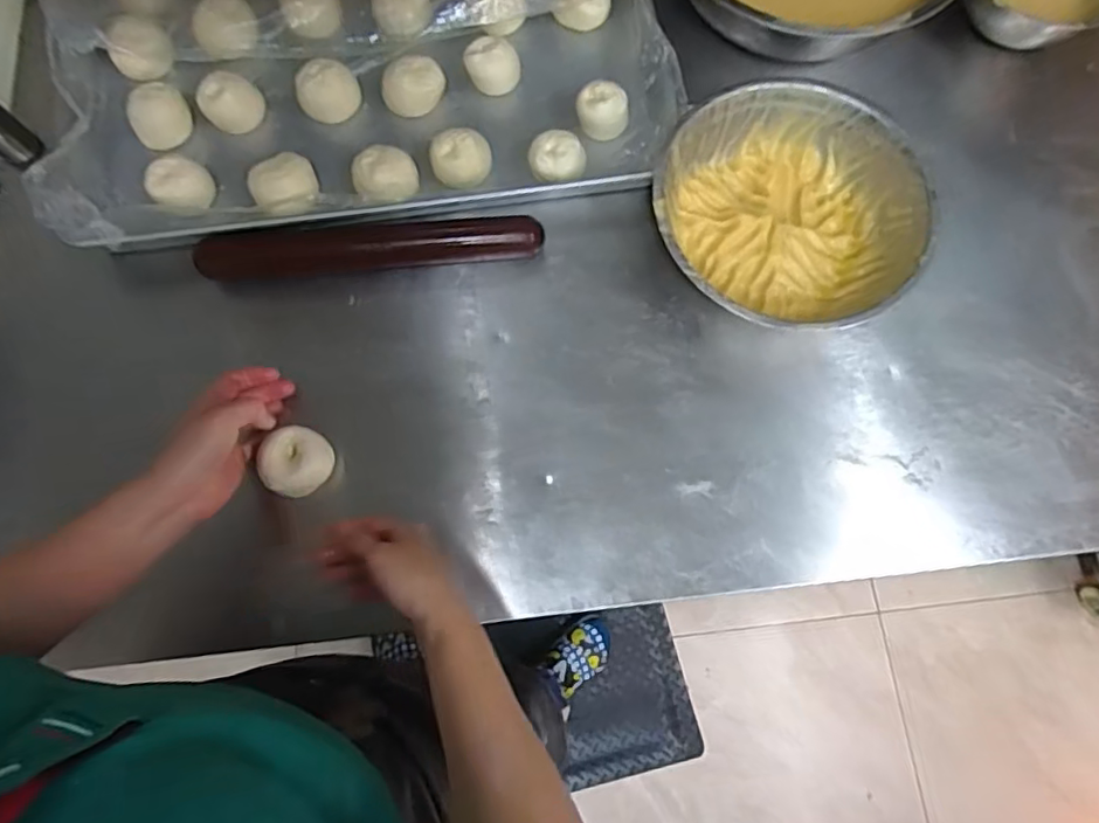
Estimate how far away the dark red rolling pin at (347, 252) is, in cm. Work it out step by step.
Edge pixels: (192, 261), (544, 234)
Real size ≈ 34.1 cm
Apparent size = √((544 - 192)² + (261 - 234)²) = 353 px
Focal length ≈ 660 px
Depth = focal length × real size / apparent size = 660 × 34.1 / 353 = 63.8 cm
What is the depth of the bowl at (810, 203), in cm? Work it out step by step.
Edge pixels: (651, 200), (934, 200)
Real size ≈ 26.9 cm
Apparent size = 934 - 651 = 283 px
Depth = focal length × real size / apparent size = 660 × 26.9 / 283 = 62.7 cm
